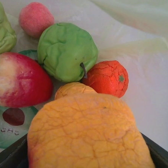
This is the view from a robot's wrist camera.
- width across the green fruit @ (66, 51): 7.0 centimetres
- measured depth of the big wrinkled orange fruit @ (89, 138): 6.7 centimetres
- the small orange-red fruit @ (106, 78) distance from lens: 18.5 centimetres
